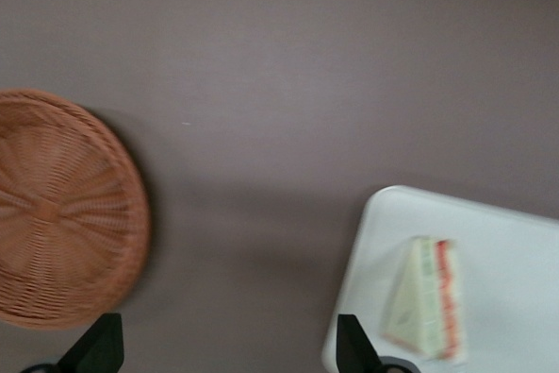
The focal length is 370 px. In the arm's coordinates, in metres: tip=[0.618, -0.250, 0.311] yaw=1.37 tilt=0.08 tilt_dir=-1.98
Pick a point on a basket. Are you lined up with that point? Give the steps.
Basket: pixel (40, 206)
Spot straight below the gripper: (268, 208)
Gap right in the picture ≈ -0.298 m
Gap up in the picture ≈ 0.004 m
Picture right, in the arm's axes = (cos(yaw), sin(yaw)) = (cos(1.37), sin(1.37)) = (0.199, 0.980)
Picture up, in the arm's axes = (-sin(yaw), cos(yaw)) = (-0.980, 0.199)
Move = gap right × picture right + gap up × picture up = -0.298 × (0.199, 0.980) + 0.004 × (-0.980, 0.199) = (-0.063, -0.291) m
Target = tip + move = (0.618, -0.250) + (-0.063, -0.291) = (0.555, -0.541) m
Distance to move = √((-0.063)² + (-0.291)²) = 0.298 m
Lined up (within 0.02 m)? 0.298 ≥ 0.02, so no
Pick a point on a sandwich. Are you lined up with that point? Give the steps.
Sandwich: pixel (424, 299)
Spot straight below the gripper: (268, 208)
Gap right in the picture ≈ 0.173 m
Gap up in the picture ≈ -0.090 m
Picture right, in the arm's axes = (cos(yaw), sin(yaw)) = (cos(1.37), sin(1.37)) = (0.199, 0.980)
Picture up, in the arm's axes = (-sin(yaw), cos(yaw)) = (-0.980, 0.199)
Move = gap right × picture right + gap up × picture up = 0.173 × (0.199, 0.980) + (-0.090) × (-0.980, 0.199) = (0.123, 0.152) m
Target = tip + move = (0.618, -0.250) + (0.123, 0.152) = (0.741, -0.098) m
Distance to move = √(0.123² + 0.152²) = 0.196 m
Lined up (within 0.02 m)? 0.196 ≥ 0.02, so no
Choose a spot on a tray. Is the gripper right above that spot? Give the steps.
Tray: pixel (511, 255)
Spot straight below the gripper: (268, 208)
Gap right in the picture ≈ 0.298 m
Gap up in the picture ≈ -0.058 m
Picture right, in the arm's axes = (cos(yaw), sin(yaw)) = (cos(1.37), sin(1.37)) = (0.199, 0.980)
Picture up, in the arm's axes = (-sin(yaw), cos(yaw)) = (-0.980, 0.199)
Move = gap right × picture right + gap up × picture up = 0.298 × (0.199, 0.980) + (-0.058) × (-0.980, 0.199) = (0.116, 0.280) m
Target = tip + move = (0.618, -0.250) + (0.116, 0.280) = (0.734, 0.030) m
Distance to move = √(0.116² + 0.280²) = 0.303 m
Lined up (within 0.02 m)? 0.303 ≥ 0.02, so no
